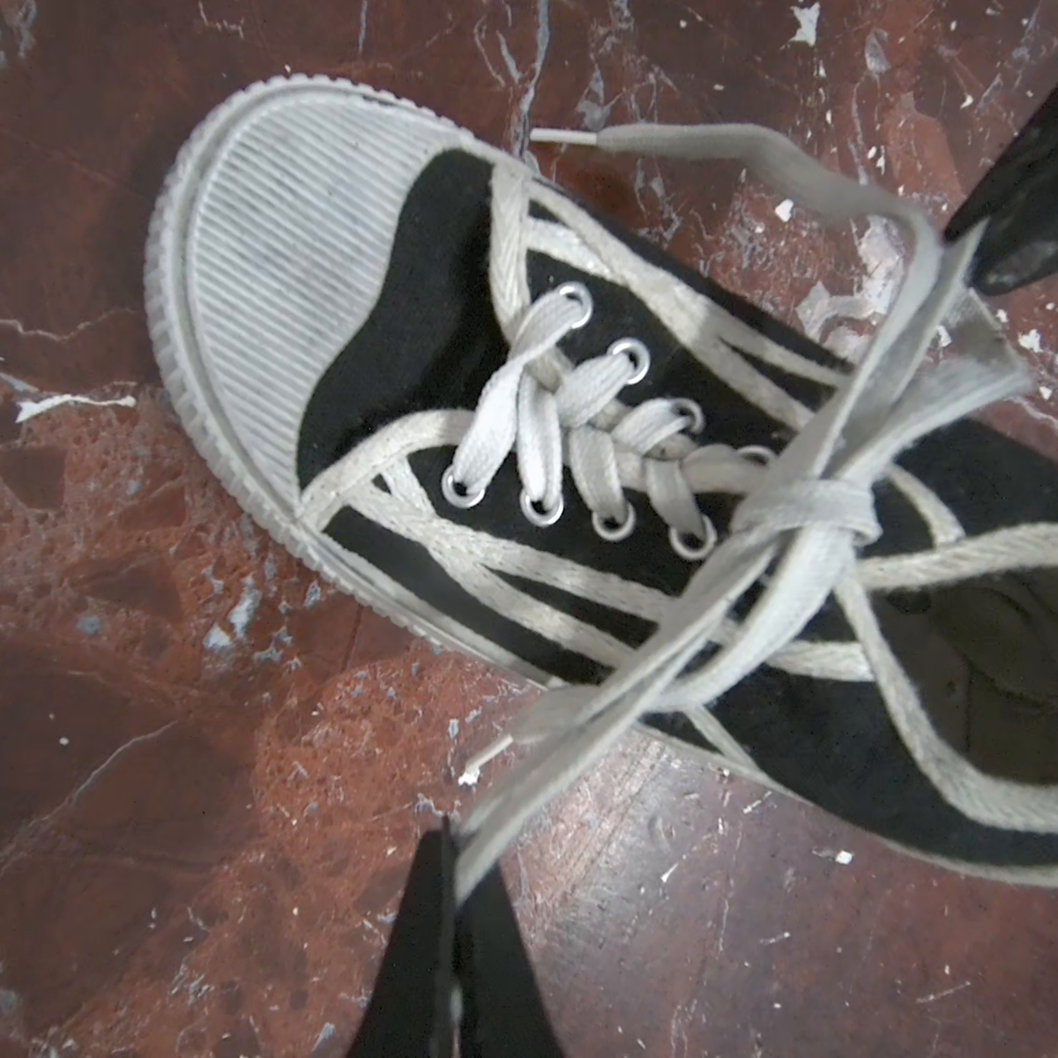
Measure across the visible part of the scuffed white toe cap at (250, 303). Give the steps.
True size ≈ 7.1 cm
Edge pixels: (188, 427), (361, 87)
Size in pixels = sqrt((361 - 188)^2 + (427 - 87)^2) = 381 px
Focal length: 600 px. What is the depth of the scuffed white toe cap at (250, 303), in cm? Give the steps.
Depth = focal length * true size / size in pixels = 600 * 7.1 / 381 = 11.2 cm
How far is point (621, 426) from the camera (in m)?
0.116
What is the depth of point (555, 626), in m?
0.116
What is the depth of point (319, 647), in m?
0.153
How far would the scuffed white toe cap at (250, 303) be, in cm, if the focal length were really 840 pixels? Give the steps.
Depth = focal length * true size / size in pixels = 840 * 7.1 / 381 = 15.7 cm
